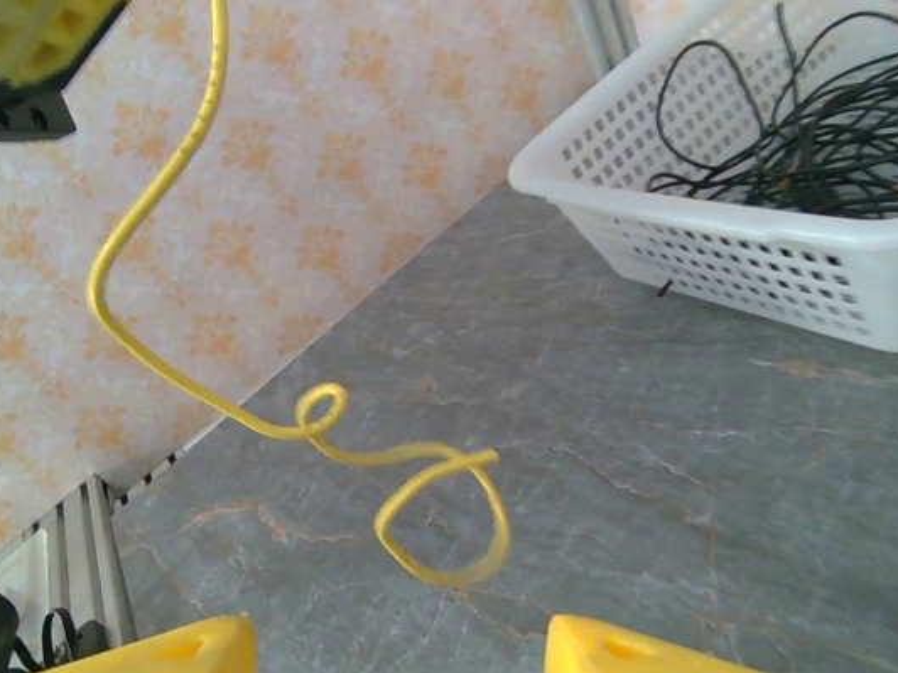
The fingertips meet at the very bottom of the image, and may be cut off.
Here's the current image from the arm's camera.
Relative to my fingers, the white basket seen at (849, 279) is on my right.
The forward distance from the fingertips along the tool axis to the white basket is 202 mm.
